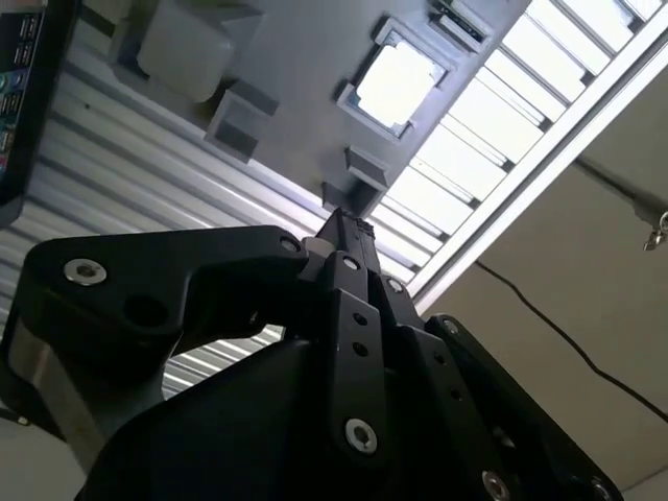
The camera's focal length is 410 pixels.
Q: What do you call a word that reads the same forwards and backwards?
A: A palindrome
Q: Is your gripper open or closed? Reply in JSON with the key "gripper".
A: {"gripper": "closed"}
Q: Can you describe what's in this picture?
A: Your black gripper reaches toward a grey fixture holding a bright square piece, with a ridged metallic surface around it, part of a dark-framed item at the left and a black cable on the right.
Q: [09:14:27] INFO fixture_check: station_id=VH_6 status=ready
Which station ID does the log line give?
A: VH_6
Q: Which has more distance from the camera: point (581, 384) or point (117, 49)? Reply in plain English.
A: Between point (117, 49) and point (581, 384), the one lying at greater depth is point (581, 384).
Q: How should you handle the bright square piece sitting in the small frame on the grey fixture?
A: Grip it lightly by its edges and lift it straight up out of the frame.
